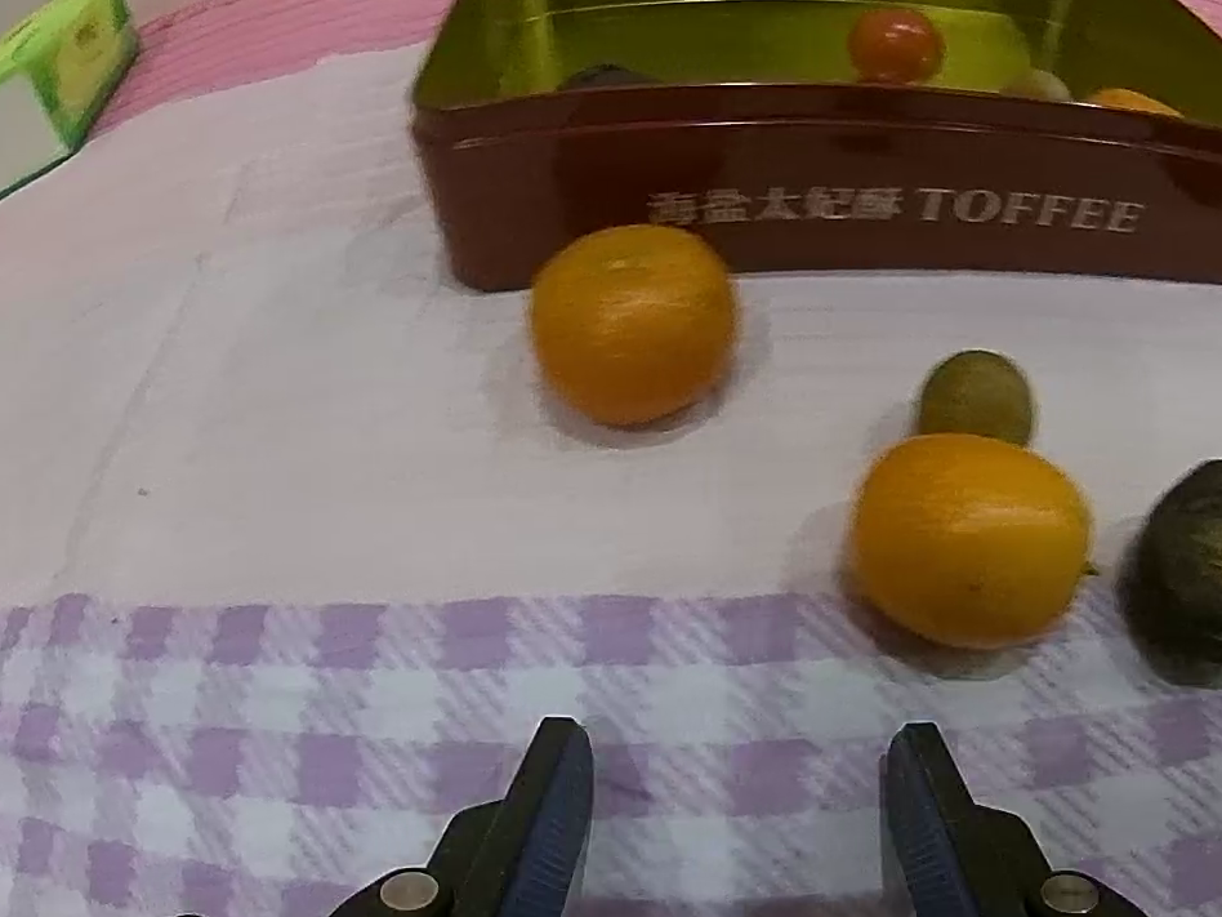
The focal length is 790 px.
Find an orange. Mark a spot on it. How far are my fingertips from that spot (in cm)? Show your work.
Where the fingertips would meet: at (729, 741), depth: about 13.1 cm
Orange: at (634, 308), depth: about 13.5 cm
Forward = object depth - fingertip depth = 13.5 - 13.1 = 0.4 cm
Right of the fingertips: about -1.7 cm
Down from the fingertips: about -7.5 cm
Total distance = sqrt(forward^2 + right^2 + down^2) = sqrt(0.4^2 + (-1.7)^2 + (-7.5)^2) = 7.7 cm
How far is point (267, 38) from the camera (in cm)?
27.5
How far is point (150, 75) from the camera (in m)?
0.28
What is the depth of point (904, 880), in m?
0.11
